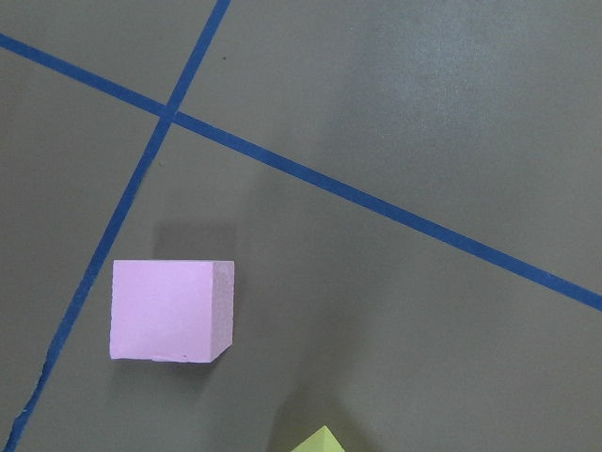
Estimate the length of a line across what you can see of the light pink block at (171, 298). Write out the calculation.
Physical size ~ 6.0 cm
Endpoints: (171, 361), (172, 261)
Apparent size = sqrt((172 - 171)**2 + (361 - 261)**2) = 100 px
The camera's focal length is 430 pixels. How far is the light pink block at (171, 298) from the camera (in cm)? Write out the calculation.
Depth = focal length * physical size / apparent size = 430 * 6.0 / 100 = 25.8 cm
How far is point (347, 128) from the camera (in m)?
0.327
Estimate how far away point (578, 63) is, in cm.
32.2
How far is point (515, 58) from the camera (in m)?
0.324
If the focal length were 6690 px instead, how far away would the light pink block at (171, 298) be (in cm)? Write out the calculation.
Depth = focal length * physical size / apparent size = 6690 * 6.0 / 100 = 401.4 cm
